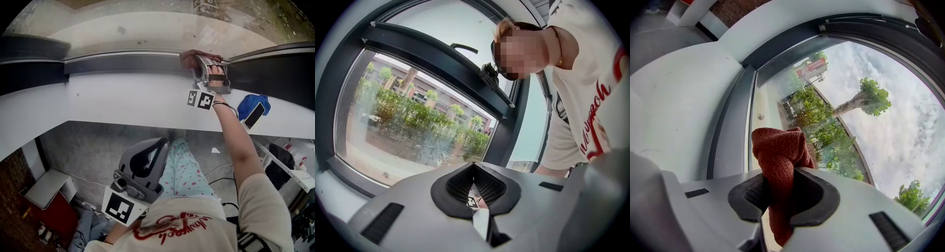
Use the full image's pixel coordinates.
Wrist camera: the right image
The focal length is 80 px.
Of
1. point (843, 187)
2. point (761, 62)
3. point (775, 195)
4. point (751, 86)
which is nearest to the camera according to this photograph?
point (843, 187)

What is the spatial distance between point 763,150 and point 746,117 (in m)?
0.193

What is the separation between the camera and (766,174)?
0.074 meters

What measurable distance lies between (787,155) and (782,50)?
0.659 m

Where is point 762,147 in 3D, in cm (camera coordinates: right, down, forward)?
(-2.7, 2.3, 8.2)

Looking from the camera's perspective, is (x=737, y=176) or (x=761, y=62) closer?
(x=737, y=176)

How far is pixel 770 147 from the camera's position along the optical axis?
81 mm

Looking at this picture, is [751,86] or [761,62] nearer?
[751,86]

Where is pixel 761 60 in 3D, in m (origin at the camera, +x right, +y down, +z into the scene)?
(-0.181, -0.464, 0.463)

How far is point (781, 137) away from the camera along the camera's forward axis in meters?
0.084

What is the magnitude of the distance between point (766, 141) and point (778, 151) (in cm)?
1.6

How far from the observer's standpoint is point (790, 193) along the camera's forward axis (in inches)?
2.87

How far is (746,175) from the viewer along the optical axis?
0.070 m

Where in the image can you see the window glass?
(866, 130)

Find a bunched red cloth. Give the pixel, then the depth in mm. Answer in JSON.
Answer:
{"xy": [777, 149], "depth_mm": 80}

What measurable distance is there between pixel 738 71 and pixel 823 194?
1.996ft

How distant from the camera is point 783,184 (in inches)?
2.85

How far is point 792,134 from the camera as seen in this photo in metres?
0.087

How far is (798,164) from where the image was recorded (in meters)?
0.095
